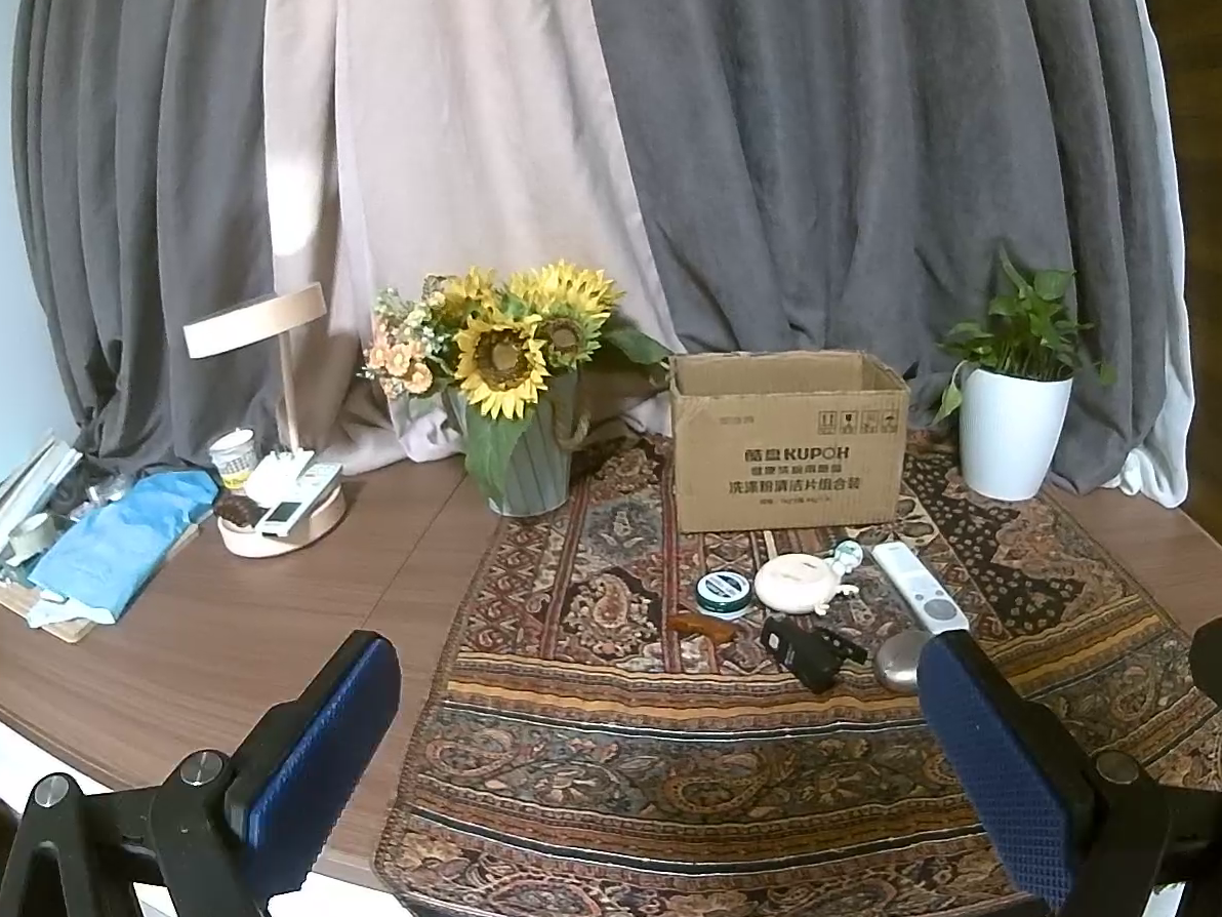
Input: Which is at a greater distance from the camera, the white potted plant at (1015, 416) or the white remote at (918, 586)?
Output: the white potted plant
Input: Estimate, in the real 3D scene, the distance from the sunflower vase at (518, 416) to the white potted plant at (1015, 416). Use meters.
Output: 0.518 m
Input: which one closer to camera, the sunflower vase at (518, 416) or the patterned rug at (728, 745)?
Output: the patterned rug
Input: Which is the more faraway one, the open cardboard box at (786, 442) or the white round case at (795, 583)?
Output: the open cardboard box
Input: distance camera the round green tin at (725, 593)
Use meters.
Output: 0.519 m
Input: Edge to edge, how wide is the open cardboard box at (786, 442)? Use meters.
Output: 0.230 m
